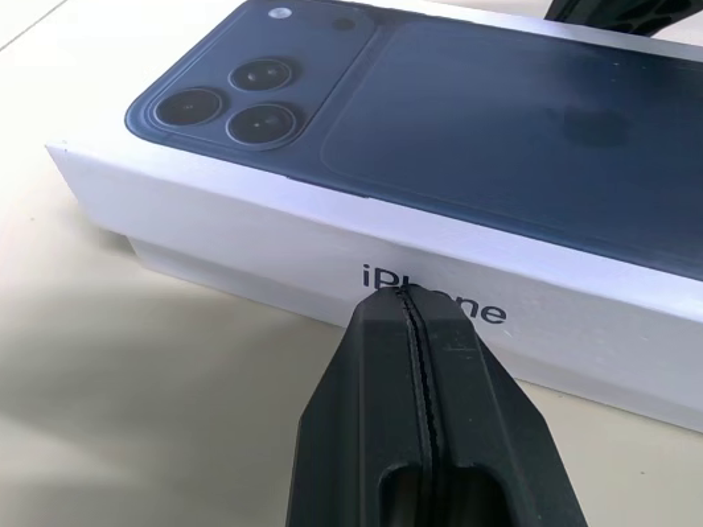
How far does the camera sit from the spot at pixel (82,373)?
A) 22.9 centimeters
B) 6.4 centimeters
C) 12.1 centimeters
C
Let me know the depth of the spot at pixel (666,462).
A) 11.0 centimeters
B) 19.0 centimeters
A
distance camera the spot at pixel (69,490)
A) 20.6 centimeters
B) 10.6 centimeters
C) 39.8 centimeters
B
